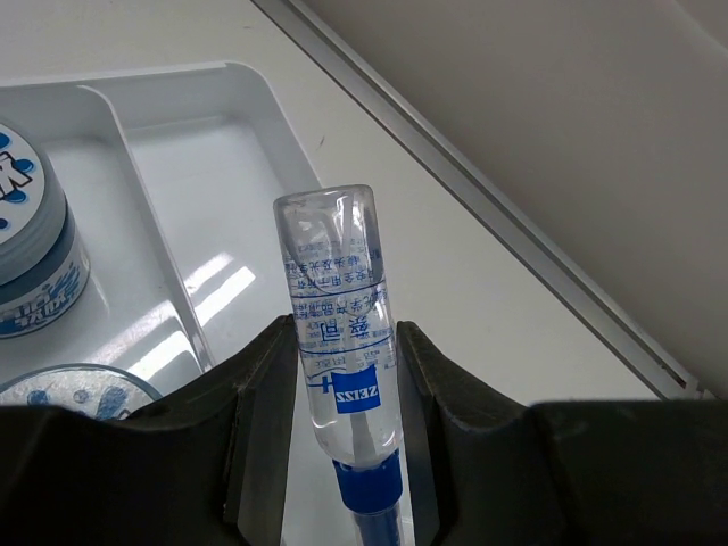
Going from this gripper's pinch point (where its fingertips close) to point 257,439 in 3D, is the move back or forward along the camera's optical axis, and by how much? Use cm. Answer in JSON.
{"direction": "back", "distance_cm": 5.9}

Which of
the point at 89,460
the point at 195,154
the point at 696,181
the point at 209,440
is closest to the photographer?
the point at 89,460

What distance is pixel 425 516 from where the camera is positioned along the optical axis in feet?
0.266

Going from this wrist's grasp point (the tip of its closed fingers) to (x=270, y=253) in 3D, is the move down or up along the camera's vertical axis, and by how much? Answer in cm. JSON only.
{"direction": "up", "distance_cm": 3.1}

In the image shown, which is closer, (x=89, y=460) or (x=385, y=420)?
(x=89, y=460)

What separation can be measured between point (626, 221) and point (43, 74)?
0.391 m

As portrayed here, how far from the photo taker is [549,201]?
359 mm

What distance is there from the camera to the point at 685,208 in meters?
0.303

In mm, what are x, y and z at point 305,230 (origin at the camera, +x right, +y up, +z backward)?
(-18, 15, -134)

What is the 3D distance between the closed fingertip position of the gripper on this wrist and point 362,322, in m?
0.014

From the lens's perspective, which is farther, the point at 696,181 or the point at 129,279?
the point at 696,181

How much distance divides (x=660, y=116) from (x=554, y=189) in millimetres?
87

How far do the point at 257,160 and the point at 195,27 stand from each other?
0.371ft

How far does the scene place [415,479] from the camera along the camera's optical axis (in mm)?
96

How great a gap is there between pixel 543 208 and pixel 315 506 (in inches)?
11.18

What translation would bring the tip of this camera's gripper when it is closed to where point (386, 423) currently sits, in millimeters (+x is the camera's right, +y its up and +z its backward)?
(12, -30, 5)

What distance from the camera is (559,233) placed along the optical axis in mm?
370

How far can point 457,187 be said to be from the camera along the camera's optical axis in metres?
0.346

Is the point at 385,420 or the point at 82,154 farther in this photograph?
the point at 82,154

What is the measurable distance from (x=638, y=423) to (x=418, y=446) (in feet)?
0.203

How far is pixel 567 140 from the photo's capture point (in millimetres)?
323

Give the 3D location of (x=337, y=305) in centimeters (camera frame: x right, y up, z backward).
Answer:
(-0.9, -0.8, -13.5)

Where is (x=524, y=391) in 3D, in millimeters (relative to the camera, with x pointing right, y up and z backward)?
(100, -71, -282)

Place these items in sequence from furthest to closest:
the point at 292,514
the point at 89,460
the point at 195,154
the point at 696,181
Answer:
the point at 696,181 → the point at 195,154 → the point at 292,514 → the point at 89,460

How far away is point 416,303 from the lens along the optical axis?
277 millimetres

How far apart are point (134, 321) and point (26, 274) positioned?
0.193ft

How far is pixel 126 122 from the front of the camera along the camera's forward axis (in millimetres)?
234
